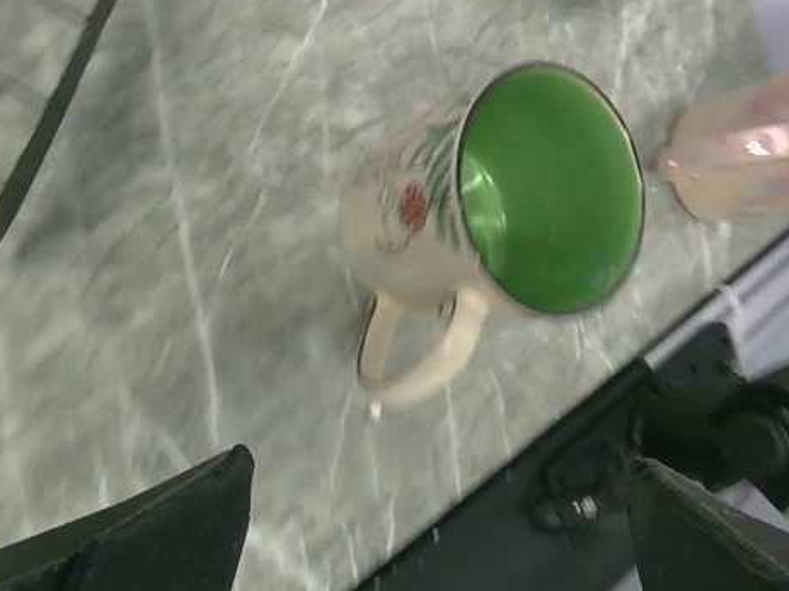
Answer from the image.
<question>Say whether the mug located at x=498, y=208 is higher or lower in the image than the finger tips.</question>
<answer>Higher</answer>
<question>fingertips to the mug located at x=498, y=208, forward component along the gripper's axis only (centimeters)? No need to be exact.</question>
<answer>23 cm</answer>
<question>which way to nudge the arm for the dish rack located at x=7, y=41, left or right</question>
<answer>Left</answer>
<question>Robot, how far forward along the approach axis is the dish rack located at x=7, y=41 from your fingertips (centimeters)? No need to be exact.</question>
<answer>18 cm</answer>
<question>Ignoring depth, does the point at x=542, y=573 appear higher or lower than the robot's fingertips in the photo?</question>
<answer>Lower</answer>
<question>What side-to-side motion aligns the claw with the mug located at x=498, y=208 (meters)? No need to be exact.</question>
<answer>Right: 0.02 m</answer>
